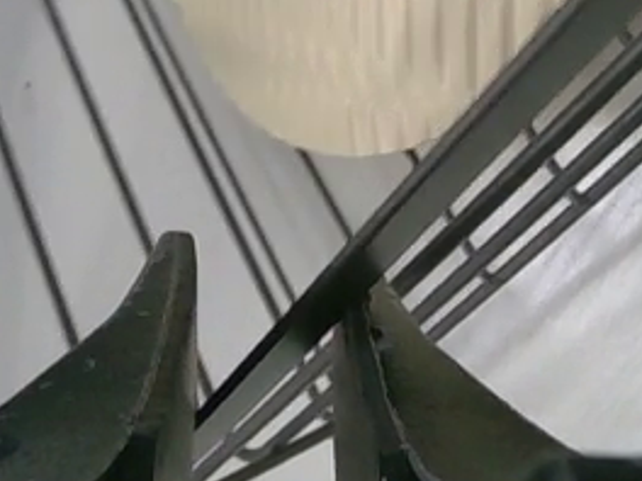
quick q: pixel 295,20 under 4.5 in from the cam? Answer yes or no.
No.

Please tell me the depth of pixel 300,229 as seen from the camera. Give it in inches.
11.5 in.

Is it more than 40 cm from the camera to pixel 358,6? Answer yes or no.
No.

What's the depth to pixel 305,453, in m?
0.304 m.

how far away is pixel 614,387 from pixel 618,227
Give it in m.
0.037 m.

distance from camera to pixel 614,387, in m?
0.220 m.

